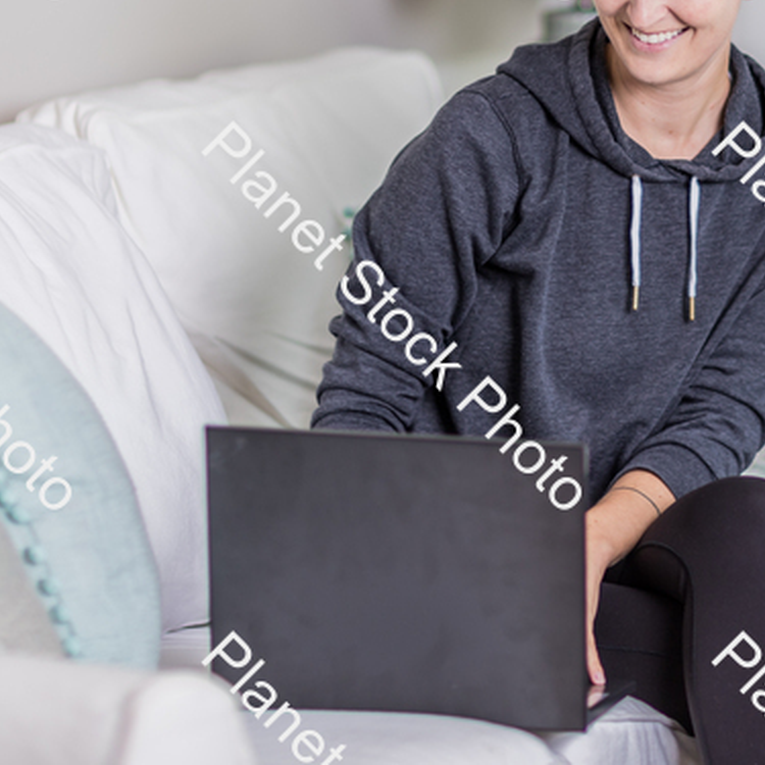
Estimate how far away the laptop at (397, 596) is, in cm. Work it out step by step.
Opposite edges: (208, 578), (584, 578)
Real span ≈ 34.6 cm
Span in pixels = 584 - 208 = 376 px
Focal length ≈ 3780 px
Depth = focal length * real span / span in pixels = 3780 * 34.6 / 376 = 347.8 cm
